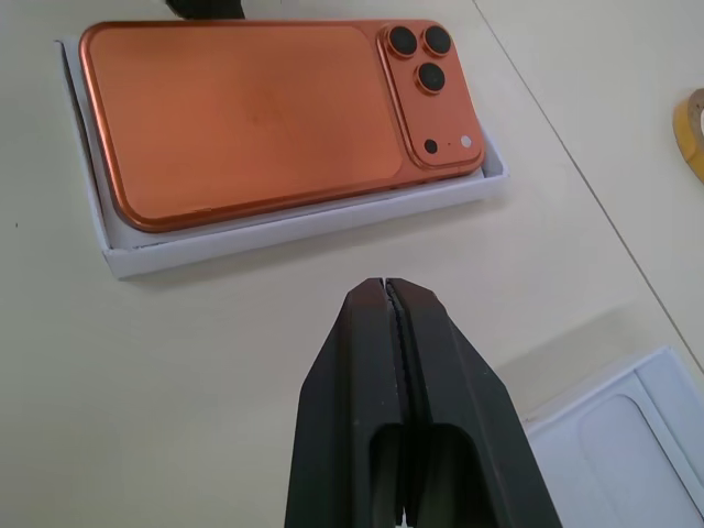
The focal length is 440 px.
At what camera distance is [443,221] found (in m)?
0.215

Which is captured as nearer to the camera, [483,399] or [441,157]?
[483,399]

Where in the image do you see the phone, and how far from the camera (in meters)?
(260, 111), 0.168 meters

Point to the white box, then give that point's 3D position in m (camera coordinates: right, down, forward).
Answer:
(297, 221), at (-0.020, -0.017, 0.176)

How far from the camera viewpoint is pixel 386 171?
185 millimetres

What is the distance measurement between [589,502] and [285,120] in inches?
7.59

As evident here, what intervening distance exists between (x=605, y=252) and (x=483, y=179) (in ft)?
0.291

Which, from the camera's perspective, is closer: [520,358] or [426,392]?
[426,392]

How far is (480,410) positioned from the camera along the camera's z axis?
61mm

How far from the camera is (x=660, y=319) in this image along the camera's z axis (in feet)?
0.764

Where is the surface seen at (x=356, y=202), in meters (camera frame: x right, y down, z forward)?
(0.004, -0.026, 0.184)

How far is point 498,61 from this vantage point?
28.2 centimetres

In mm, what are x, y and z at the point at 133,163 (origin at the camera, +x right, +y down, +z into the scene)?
(-73, -34, 148)

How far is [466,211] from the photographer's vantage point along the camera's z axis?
0.729ft

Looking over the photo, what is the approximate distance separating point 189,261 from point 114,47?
3.16 inches

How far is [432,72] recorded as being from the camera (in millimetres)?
203

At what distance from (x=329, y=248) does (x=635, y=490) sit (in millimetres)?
162

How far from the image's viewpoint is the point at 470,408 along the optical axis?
0.060 m

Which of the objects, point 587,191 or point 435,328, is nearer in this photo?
point 435,328
